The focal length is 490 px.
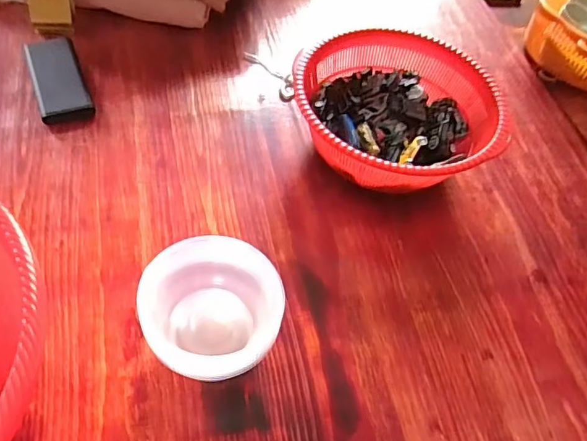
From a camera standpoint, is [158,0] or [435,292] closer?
[435,292]

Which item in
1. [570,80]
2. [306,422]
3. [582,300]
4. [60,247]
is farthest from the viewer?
[570,80]

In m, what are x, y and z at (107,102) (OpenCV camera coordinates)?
(-0.238, -0.148, 0.629)

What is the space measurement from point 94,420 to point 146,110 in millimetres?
391

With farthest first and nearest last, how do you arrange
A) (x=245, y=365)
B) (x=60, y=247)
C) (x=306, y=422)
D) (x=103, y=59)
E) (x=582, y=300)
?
(x=103, y=59) → (x=582, y=300) → (x=60, y=247) → (x=306, y=422) → (x=245, y=365)

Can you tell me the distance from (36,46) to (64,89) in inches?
3.90

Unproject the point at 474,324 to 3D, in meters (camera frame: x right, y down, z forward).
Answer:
(0.185, 0.109, 0.511)

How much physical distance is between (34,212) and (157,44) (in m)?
0.322

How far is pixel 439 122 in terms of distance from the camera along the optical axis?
1.969 ft

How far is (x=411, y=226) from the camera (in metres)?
0.578

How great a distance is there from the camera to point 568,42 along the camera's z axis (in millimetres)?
723

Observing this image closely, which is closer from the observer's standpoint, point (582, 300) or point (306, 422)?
point (306, 422)

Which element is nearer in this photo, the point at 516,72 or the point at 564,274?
the point at 564,274

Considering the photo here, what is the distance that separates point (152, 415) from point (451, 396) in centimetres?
27.8

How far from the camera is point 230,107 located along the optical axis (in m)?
0.653

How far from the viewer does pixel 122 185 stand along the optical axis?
555 millimetres

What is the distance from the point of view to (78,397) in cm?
40.5

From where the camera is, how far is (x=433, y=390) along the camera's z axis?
1.511 feet

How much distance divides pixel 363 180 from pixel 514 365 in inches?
9.68

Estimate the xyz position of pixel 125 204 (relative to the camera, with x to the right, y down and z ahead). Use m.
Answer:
(-0.188, -0.016, 0.540)

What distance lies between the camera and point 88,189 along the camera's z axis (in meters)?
0.544

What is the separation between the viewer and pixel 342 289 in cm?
51.5

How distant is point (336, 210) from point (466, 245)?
15.2 cm
